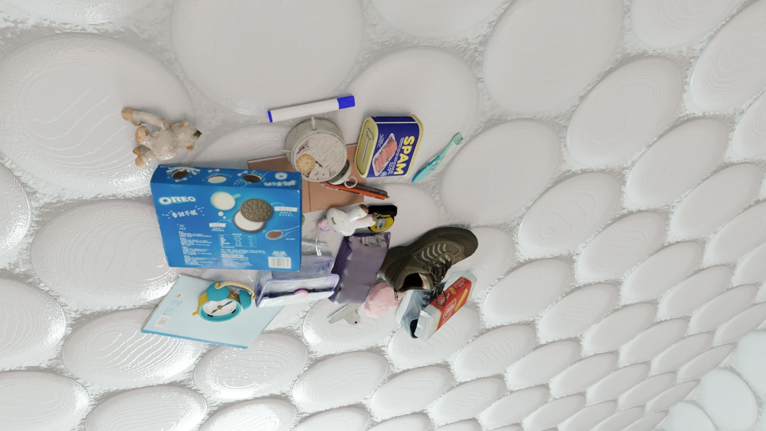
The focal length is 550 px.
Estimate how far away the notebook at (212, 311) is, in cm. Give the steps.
Edges: (142, 332), (282, 306)
Actual size across the line of sight ≈ 30.4 cm
Size in pixels = sqrt((282 - 142)^2 + (332 - 306)^2) = 142 px
Depth = focal length * actual size / size in pixels = 550 * 30.4 / 142 = 117.7 cm
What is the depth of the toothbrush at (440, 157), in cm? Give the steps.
Edges: (462, 134), (413, 183)
Actual size across the line of sight ≈ 13.2 cm
Size in pixels = sqrt((462 - 413)^2 + (183 - 134)^2) = 69 px
Depth = focal length * actual size / size in pixels = 550 * 13.2 / 69 = 105.2 cm
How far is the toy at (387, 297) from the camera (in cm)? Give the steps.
Edges: (387, 282), (370, 317)
Actual size across the line of sight ≈ 9.2 cm
Size in pixels = sqrt((387 - 370)^2 + (317 - 282)^2) = 39 px
Depth = focal length * actual size / size in pixels = 550 * 9.2 / 39 = 129.7 cm
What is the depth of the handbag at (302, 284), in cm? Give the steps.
Edges: (255, 288), (339, 276)
Actual size across the line of sight ≈ 17.7 cm
Size in pixels = sqrt((339 - 255)^2 + (288 - 276)^2) = 85 px
Depth = focal length * actual size / size in pixels = 550 * 17.7 / 85 = 114.5 cm
